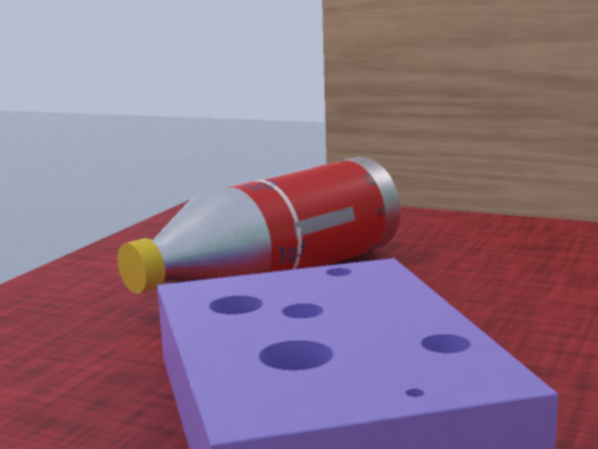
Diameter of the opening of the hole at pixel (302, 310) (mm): 20
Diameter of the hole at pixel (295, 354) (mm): 31
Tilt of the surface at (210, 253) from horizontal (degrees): 81
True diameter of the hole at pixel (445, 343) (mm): 21
